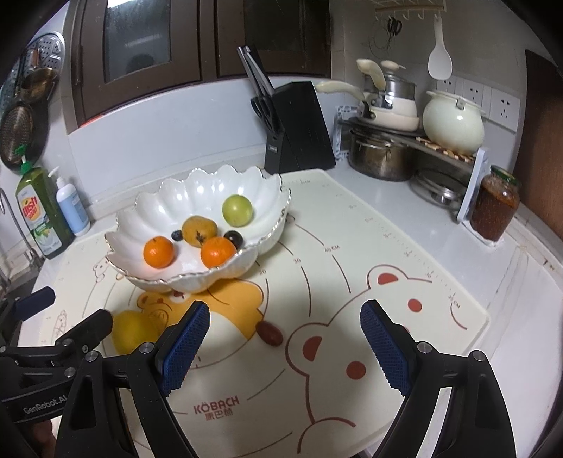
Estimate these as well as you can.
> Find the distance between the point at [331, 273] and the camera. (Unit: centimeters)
27.4 cm
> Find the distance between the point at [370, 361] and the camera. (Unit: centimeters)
18.0 cm
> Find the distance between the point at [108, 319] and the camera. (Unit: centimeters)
10.7 cm
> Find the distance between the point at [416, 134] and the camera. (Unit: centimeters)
40.6 cm
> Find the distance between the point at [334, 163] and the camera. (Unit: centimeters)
54.1 cm
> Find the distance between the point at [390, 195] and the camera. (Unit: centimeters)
44.2 cm
